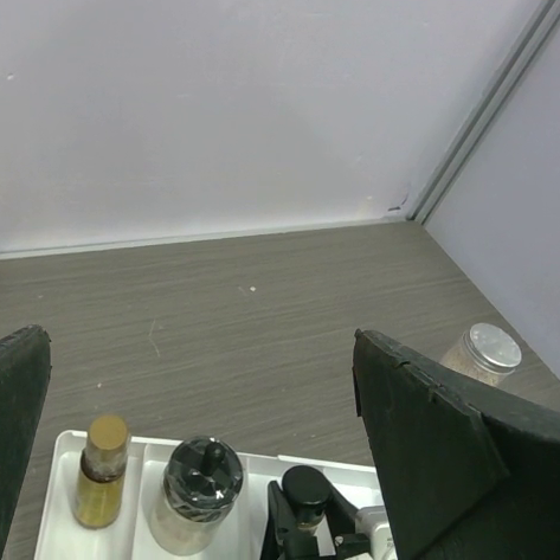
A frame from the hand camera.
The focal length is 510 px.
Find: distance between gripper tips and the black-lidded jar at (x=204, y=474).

286 millimeters.

